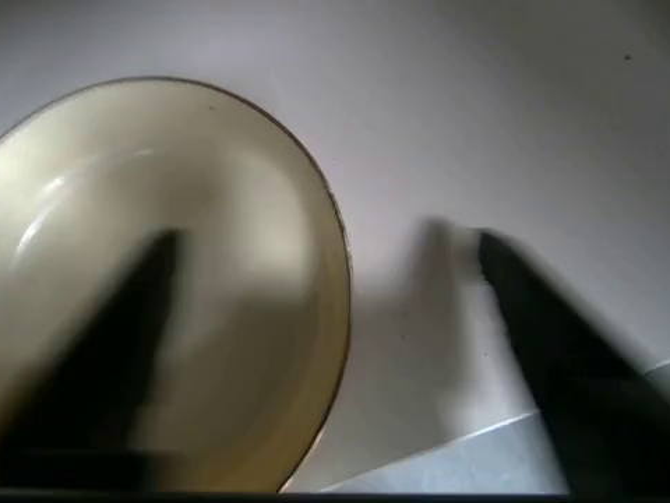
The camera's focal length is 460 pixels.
> For the log: distance between the surface at (367, 50) and the surface at (440, 453)? A rough figure will do.
15 centimeters
> Can you tell how far the surface at (440, 453) is from the camera? A rough figure will do.
14 centimeters
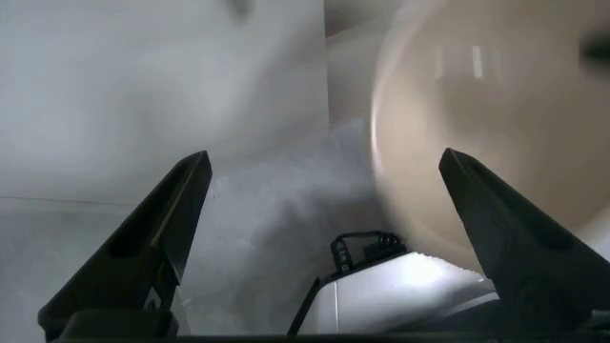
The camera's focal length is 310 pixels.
> For the log: distance between the surface at (16, 203) and the surface at (269, 64)? A rough figure will do.
36 centimeters
> Can you tell how far the surface at (50, 248) is from the camera? A rough figure will do.
43 centimeters
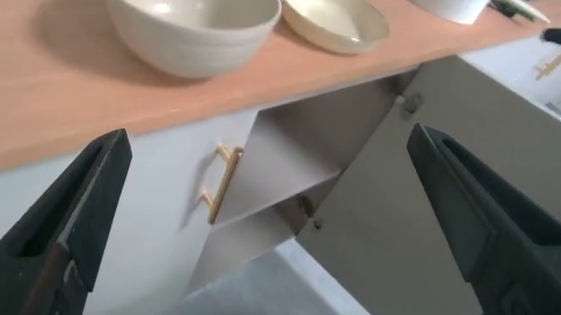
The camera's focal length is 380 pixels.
> For the log: distance between the surface at (233, 14) and the surface at (311, 163)? A rough figure will do.
54 centimeters
> Can you tell how far the surface at (227, 158) is from the camera? A rough figure will do.
41 centimeters
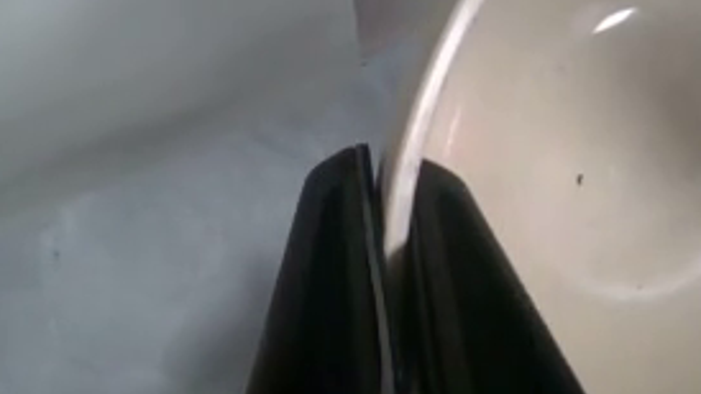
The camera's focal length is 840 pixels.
> For the log: distance between the surface at (44, 139) and the surface at (126, 116)? A rough figure will do.
5 centimeters
> Can you tell how far the surface at (47, 129) is from the camera? A rough figure will do.
45 centimeters
